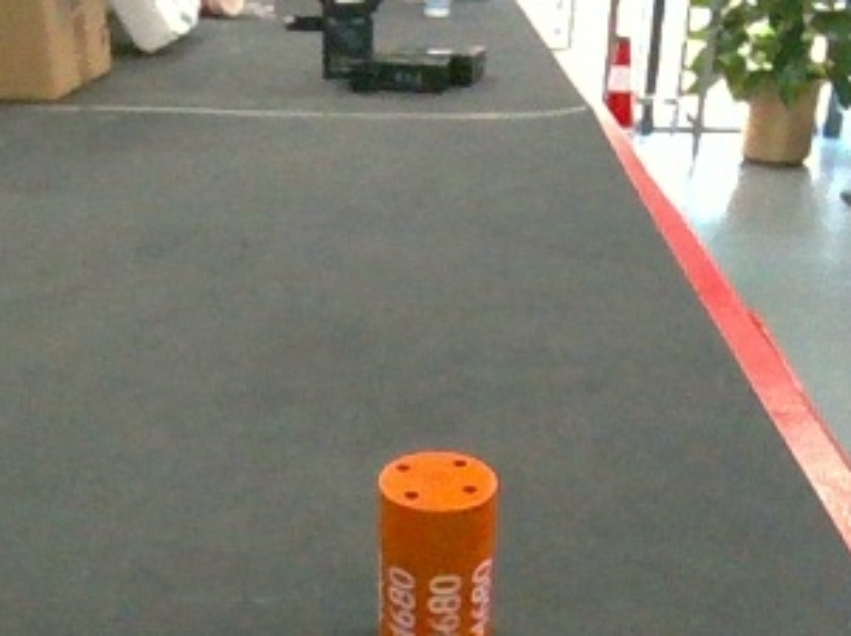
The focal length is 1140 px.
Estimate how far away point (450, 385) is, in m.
0.707
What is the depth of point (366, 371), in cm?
72.6
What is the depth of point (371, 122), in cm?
141.7
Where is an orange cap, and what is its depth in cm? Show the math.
Pixel: (436, 563)
Opposite edges: (380, 565), (493, 565)
Apparent size = 493 - 380 = 113 px
True size ≈ 4.2 cm
Distance from the camera = focal length × true size / apparent size = 1140 × 4.2 / 113 = 42.4 cm
